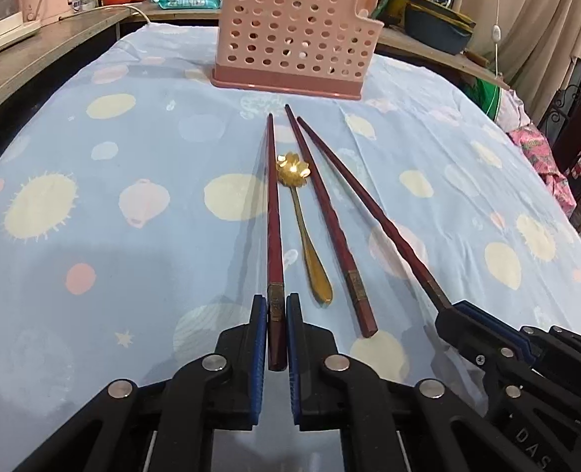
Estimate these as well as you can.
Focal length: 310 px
Operator: Pick the nearer of the perforated pink holder located at x=292, y=24 and pixel x=326, y=339. Use a full sentence.
Robot: Of the perforated pink holder located at x=292, y=24 and pixel x=326, y=339, the one in front from the camera's view is pixel x=326, y=339.
Operator: what is distance of pixel x=464, y=22 to the camera
(in cm) No need to be exact. Tell me briefly.
Robot: The camera is separated from pixel x=464, y=22 by 63 centimeters.
Operator: If I'm looking through this camera, how far away is the gold flower-bowl spoon located at x=294, y=171 in cm? No need to be exact. Use a full sentence.
Robot: The z-distance from the camera to the gold flower-bowl spoon located at x=294, y=171 is 22 centimeters.
Operator: Is pixel x=200, y=425 nearer the camera than pixel x=54, y=279 is? (yes/no)
Robot: yes
Operator: How much is the distance from the perforated pink holder located at x=292, y=24 to the gold flower-bowl spoon located at x=294, y=171 in cm? No need to be exact. Use a full sentence.
Robot: Taking depth into account, the perforated pink holder located at x=292, y=24 and the gold flower-bowl spoon located at x=294, y=171 are 18 centimeters apart.
Operator: I'd like to know the distance between pixel x=54, y=279 and pixel x=326, y=339. (in cm) No need to be exact. Tell me briefly.
Robot: Pixel x=54, y=279 and pixel x=326, y=339 are 15 centimeters apart.
Operator: nearer the camera? pixel x=85, y=321 or pixel x=416, y=52
Use a full sentence.
Robot: The nearer to the camera, of pixel x=85, y=321 and pixel x=416, y=52, is pixel x=85, y=321.
